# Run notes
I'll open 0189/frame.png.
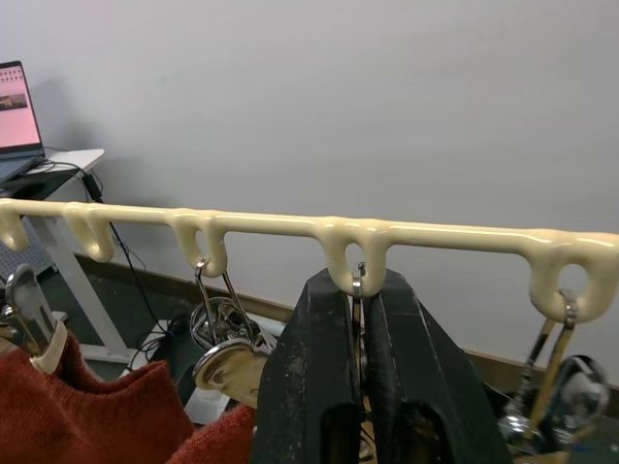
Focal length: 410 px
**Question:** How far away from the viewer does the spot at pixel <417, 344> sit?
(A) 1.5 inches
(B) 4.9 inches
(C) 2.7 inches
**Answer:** (C) 2.7 inches

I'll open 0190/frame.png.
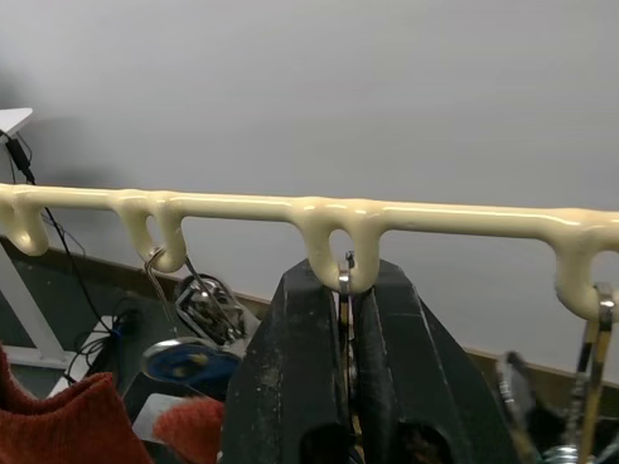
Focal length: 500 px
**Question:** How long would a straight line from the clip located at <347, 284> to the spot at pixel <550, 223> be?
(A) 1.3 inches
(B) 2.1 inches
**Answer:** (A) 1.3 inches

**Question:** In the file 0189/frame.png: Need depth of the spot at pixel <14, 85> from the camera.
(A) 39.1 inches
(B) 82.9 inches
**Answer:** (A) 39.1 inches

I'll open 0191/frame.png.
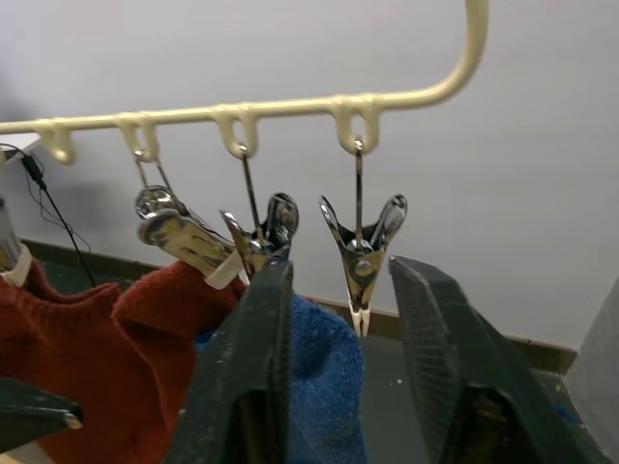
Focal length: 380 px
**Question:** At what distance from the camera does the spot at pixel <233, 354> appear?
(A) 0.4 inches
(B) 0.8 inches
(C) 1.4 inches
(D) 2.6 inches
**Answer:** (D) 2.6 inches

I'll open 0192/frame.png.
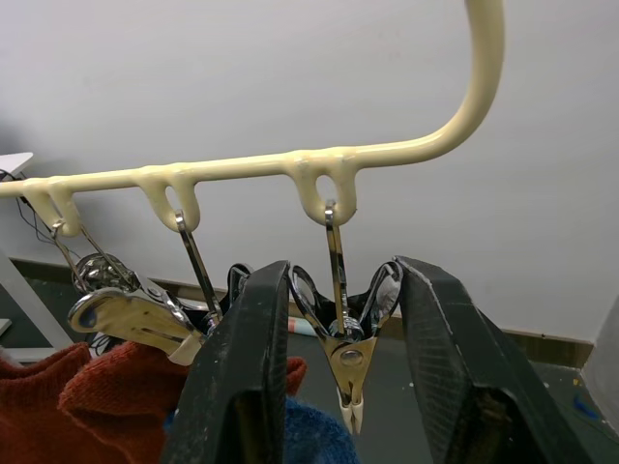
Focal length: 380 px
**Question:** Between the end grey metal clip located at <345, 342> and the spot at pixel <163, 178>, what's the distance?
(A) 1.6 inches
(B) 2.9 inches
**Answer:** (B) 2.9 inches

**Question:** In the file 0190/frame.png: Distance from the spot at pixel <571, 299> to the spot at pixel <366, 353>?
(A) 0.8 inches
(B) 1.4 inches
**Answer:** (B) 1.4 inches

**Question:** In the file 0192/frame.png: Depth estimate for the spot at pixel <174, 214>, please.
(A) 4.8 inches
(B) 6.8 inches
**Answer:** (A) 4.8 inches

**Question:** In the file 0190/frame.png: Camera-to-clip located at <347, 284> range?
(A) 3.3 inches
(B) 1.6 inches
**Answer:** (A) 3.3 inches

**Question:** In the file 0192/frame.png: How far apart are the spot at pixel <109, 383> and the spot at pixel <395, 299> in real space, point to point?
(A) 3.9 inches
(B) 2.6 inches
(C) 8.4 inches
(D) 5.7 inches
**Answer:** (A) 3.9 inches

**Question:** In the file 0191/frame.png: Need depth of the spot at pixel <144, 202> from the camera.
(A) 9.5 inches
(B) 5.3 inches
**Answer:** (B) 5.3 inches

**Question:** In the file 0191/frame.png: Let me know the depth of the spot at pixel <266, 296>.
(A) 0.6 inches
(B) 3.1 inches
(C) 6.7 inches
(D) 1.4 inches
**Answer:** (B) 3.1 inches

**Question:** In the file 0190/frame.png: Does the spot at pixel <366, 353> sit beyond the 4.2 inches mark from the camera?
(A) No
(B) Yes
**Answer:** (A) No

